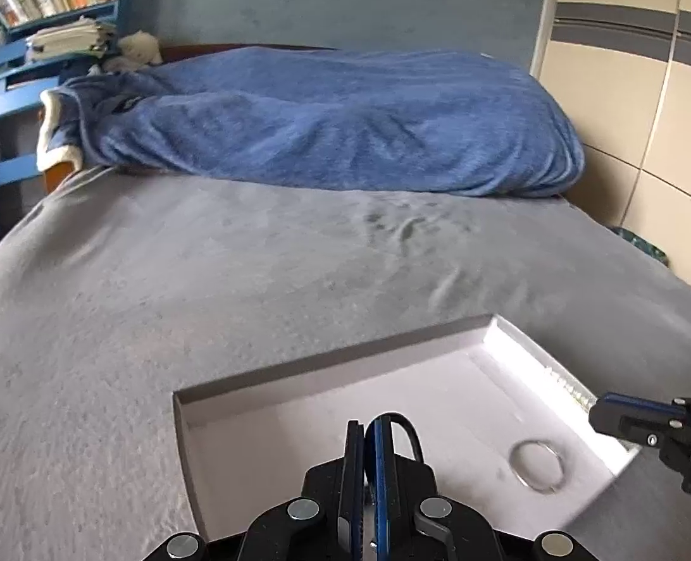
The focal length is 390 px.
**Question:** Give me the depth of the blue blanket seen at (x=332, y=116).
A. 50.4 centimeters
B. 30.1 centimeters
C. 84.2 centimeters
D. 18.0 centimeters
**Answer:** C. 84.2 centimeters

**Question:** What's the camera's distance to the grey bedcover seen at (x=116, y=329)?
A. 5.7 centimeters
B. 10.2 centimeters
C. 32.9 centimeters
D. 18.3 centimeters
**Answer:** C. 32.9 centimeters

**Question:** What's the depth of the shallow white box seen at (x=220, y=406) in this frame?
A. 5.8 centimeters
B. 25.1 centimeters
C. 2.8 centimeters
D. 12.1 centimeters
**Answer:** B. 25.1 centimeters

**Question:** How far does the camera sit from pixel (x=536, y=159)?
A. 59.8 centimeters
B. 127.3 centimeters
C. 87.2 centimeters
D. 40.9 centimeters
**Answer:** C. 87.2 centimeters

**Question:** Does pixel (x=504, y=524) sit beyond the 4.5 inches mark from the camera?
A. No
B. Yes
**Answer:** B. Yes

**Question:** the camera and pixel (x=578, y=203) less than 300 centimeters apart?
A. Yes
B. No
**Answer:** A. Yes

